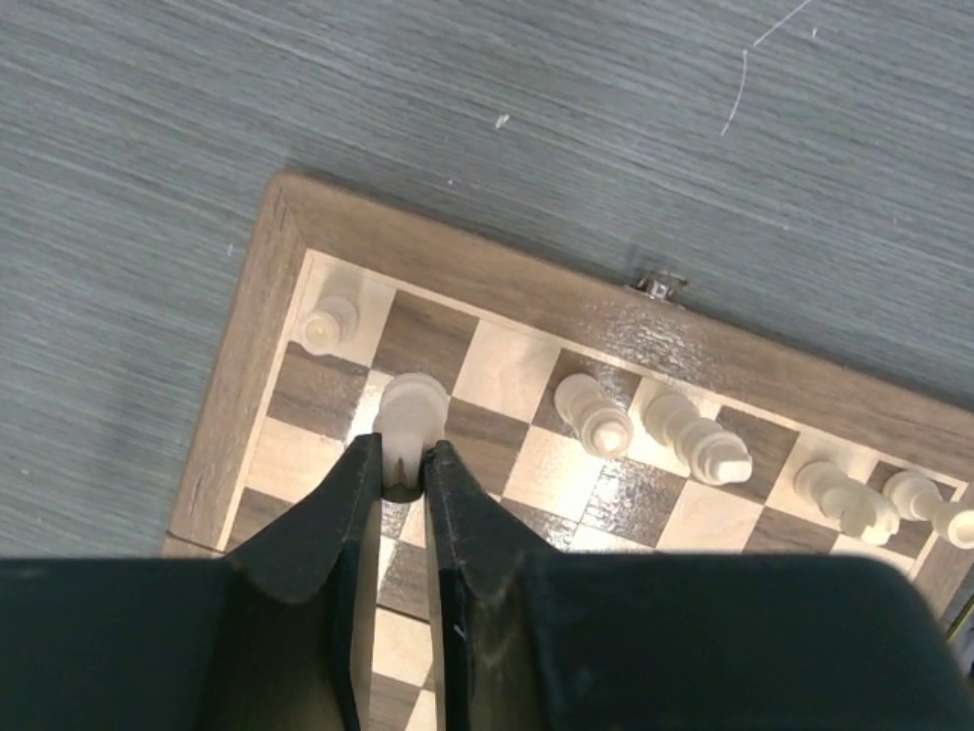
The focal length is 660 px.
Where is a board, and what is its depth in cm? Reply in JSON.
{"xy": [481, 319], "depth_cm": 23.0}
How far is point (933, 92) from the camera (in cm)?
23.0
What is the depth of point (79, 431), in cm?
27.3
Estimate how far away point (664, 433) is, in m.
0.223
